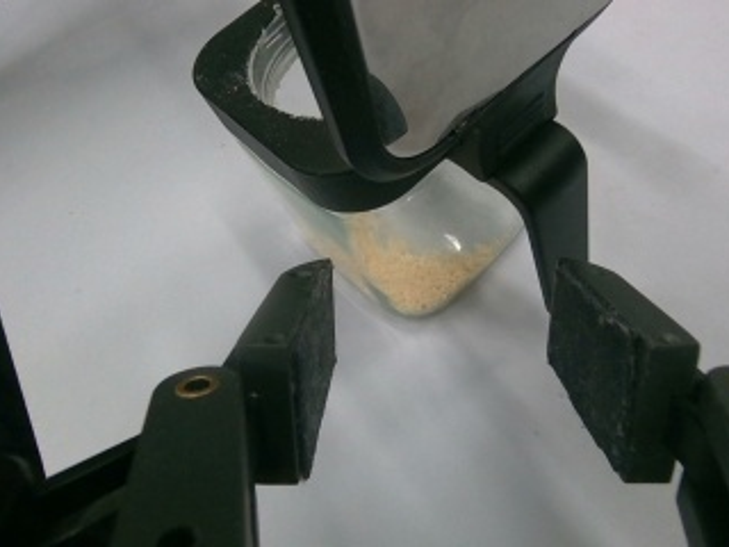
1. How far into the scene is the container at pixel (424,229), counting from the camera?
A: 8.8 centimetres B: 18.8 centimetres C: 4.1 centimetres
B
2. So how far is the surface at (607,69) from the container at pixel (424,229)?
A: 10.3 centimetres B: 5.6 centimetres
A
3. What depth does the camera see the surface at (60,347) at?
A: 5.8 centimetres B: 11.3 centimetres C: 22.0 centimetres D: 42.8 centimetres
C
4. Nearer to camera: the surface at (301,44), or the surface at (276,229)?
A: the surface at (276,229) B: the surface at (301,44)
B
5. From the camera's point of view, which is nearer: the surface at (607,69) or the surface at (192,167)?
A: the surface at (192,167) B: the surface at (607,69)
B
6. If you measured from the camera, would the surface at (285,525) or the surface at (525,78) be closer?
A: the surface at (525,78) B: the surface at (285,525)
A
